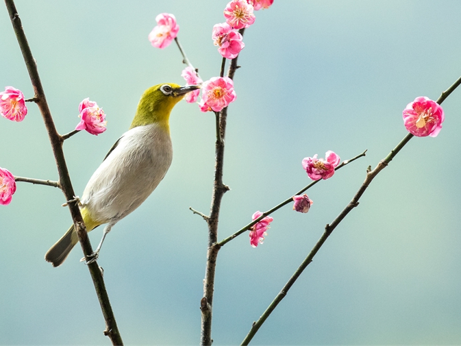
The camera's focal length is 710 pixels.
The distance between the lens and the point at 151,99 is 18.5 inches.
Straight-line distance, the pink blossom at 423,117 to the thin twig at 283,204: 3.2 inches.
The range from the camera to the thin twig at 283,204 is 14.5 inches.
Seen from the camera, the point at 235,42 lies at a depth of 14.4 inches.
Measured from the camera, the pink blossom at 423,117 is 13.9 inches away.
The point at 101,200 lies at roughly 17.2 inches from the camera.
